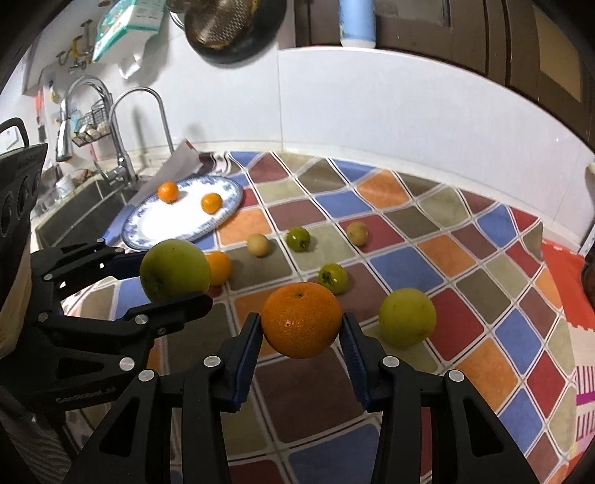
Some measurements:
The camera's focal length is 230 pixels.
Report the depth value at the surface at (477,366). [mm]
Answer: 148 mm, roughly.
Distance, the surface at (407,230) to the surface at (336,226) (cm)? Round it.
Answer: 10 cm
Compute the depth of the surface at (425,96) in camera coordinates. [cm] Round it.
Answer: Close to 25 cm.
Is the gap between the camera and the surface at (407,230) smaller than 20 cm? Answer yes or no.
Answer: No.
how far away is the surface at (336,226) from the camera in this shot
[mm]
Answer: The surface at (336,226) sits about 297 mm away.
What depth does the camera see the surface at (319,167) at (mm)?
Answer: Around 373 mm.
